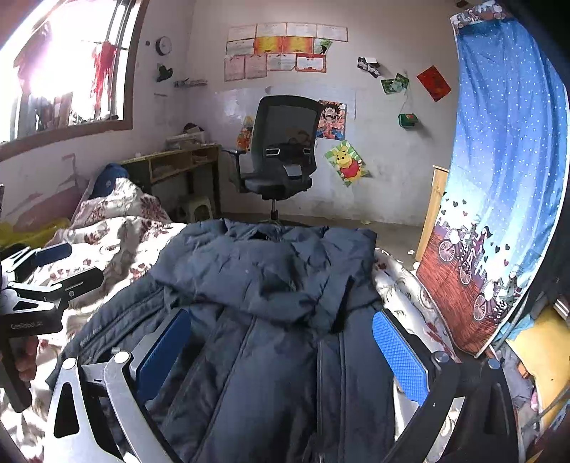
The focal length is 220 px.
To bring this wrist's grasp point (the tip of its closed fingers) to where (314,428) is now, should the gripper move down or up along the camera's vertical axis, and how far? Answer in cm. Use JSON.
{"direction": "down", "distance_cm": 18.4}

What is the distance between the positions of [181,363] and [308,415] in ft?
0.639

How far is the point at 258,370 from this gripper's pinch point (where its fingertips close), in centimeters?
19.2

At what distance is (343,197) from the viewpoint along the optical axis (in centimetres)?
201.9

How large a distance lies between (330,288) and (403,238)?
5.648 feet

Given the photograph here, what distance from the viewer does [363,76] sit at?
1450mm

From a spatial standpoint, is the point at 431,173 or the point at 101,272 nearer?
the point at 101,272

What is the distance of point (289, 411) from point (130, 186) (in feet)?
3.375

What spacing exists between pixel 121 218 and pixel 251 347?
687 mm

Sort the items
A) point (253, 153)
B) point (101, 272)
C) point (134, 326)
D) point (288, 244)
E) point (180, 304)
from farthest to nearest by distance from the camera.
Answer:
point (253, 153), point (288, 244), point (180, 304), point (134, 326), point (101, 272)

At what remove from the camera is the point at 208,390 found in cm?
24.8

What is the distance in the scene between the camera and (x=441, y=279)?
0.841 metres

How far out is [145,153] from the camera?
1.329 metres

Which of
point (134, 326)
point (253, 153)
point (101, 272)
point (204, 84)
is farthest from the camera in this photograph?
point (204, 84)

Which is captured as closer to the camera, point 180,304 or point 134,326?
point 134,326

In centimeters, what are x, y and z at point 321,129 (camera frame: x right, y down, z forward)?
(35.5, -106.7, 175.5)

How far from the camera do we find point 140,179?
0.947 m

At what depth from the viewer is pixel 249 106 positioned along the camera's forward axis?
1701mm

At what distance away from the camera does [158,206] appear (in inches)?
34.98

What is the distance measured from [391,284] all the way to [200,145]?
5.483 ft

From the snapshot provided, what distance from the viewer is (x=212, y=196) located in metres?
2.112

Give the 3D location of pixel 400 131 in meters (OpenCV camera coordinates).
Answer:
(1.113, -1.103, 1.640)

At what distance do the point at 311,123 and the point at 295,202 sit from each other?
100.2 centimetres

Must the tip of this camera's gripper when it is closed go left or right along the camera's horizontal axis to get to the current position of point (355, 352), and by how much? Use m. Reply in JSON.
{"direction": "right", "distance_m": 0.108}

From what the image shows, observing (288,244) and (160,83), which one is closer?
(288,244)

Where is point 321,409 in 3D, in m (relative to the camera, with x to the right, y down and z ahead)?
(0.050, 0.203, 0.218)

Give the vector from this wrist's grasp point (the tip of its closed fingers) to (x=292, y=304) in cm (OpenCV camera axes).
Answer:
(1.5, 5.4, 21.1)
